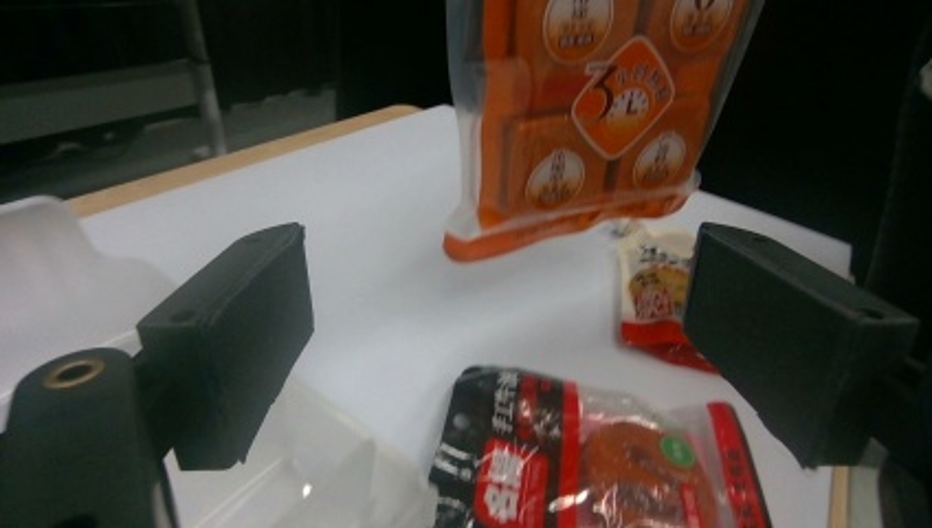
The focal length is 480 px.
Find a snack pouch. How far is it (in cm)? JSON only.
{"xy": [561, 456], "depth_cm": 23.0}
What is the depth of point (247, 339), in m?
0.074
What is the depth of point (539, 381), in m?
0.270
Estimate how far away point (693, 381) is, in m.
0.299
